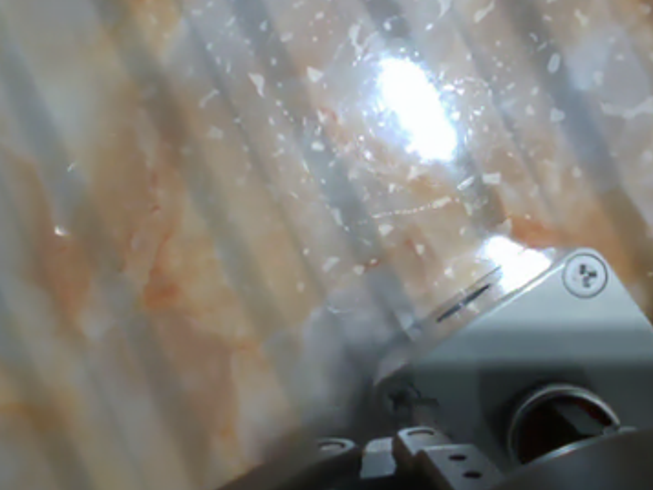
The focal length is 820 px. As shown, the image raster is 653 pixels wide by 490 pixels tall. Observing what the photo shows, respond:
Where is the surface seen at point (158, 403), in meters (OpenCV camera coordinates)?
(-0.063, 0.059, 0.313)

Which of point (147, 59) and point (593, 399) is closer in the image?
point (593, 399)

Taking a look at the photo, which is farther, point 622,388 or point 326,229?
point 326,229

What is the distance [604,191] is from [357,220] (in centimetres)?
9.1

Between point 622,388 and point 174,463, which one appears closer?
point 622,388

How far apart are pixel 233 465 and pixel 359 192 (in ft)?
0.367

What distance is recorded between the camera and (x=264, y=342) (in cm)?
31.0

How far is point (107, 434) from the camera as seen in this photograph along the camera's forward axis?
315 millimetres

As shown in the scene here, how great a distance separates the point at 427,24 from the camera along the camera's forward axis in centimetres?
30.4

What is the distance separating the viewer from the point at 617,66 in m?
0.299

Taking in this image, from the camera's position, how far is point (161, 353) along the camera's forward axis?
12.32 inches

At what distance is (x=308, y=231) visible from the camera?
309 millimetres

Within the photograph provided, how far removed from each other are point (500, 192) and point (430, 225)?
0.028 m

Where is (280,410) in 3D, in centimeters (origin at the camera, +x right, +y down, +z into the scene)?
(-1.7, 6.2, 31.0)

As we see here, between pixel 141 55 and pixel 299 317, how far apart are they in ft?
0.376

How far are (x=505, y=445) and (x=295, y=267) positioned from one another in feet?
0.392

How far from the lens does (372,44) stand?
1.003ft

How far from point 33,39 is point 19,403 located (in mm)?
137

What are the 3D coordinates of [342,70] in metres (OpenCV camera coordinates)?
(0.006, -0.065, 0.307)

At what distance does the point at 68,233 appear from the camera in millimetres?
315

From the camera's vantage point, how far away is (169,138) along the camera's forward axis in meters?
0.312
